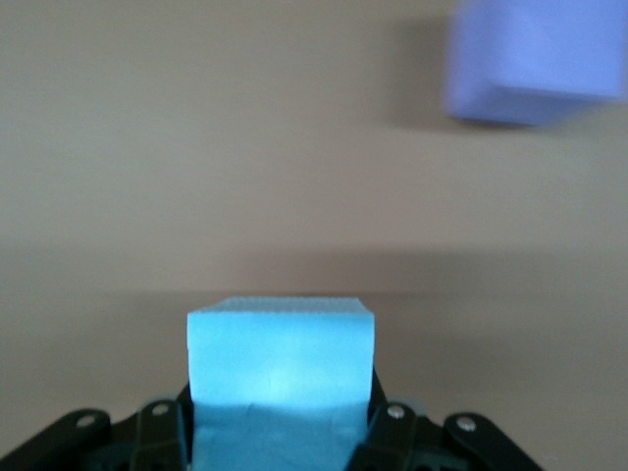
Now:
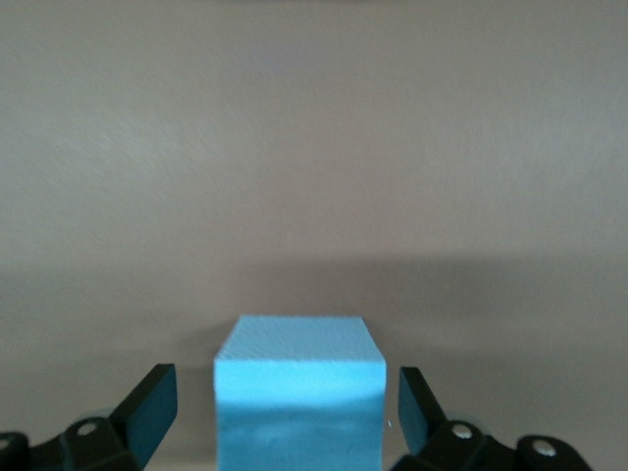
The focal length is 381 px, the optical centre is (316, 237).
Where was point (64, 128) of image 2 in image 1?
[314, 220]
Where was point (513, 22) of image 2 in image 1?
out of view
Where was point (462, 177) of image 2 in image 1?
[615, 267]
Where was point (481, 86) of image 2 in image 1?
out of view
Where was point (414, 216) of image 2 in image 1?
[575, 296]
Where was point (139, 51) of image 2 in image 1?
[376, 163]
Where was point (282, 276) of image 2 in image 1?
[472, 339]
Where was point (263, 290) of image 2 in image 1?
[457, 350]
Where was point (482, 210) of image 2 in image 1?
out of view
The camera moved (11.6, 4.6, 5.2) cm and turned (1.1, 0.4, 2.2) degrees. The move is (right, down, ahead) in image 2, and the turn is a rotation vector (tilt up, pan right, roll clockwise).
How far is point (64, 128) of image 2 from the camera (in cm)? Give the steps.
Match in image 1: (314, 220)
Lens distortion: small
Corrected for the turn = (314, 220) rotated by (-1.1, -0.4, -2.2) degrees = (311, 227)
Disparity in x = 311 − 64 = 247 px
Pixels from centre = 311 − 316 = -5 px
Depth = (focal length × move right − pixels from centre × move ahead) ÷ disparity = (381 × 11.6 − (-5) × 5.2) ÷ 247 = (4419.6 − (-26)) ÷ 247 = 4445.6 ÷ 247 = 18.0 cm
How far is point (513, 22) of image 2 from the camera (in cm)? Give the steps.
Match in image 1: out of view, so can't triangulate
Depth ≈ 18.3 cm
